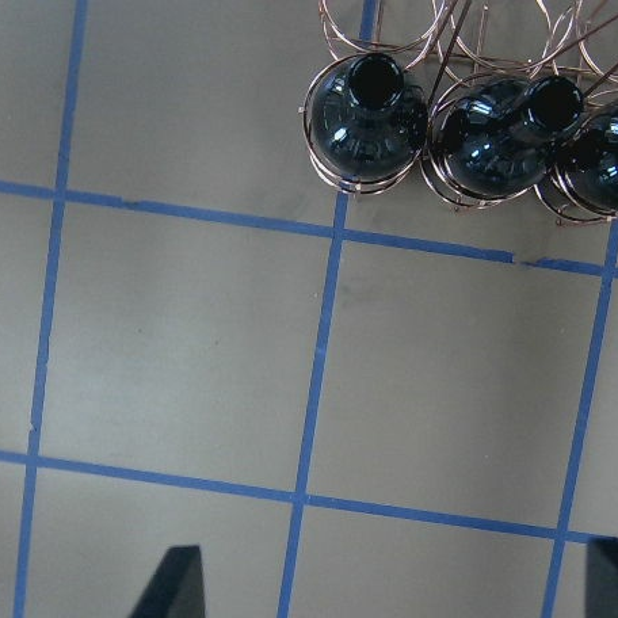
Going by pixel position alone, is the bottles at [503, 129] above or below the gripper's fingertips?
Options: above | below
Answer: above
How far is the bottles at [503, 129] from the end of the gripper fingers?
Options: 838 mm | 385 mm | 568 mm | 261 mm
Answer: 261 mm
